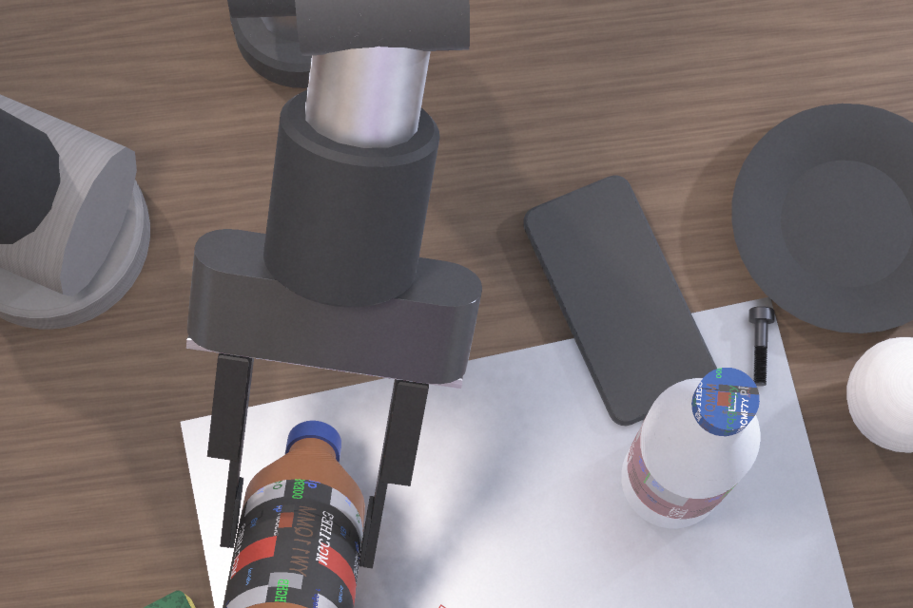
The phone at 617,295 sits 114.9 cm from the camera.
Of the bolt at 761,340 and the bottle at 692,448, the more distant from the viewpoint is the bolt.
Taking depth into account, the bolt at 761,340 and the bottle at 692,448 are 19.8 cm apart.
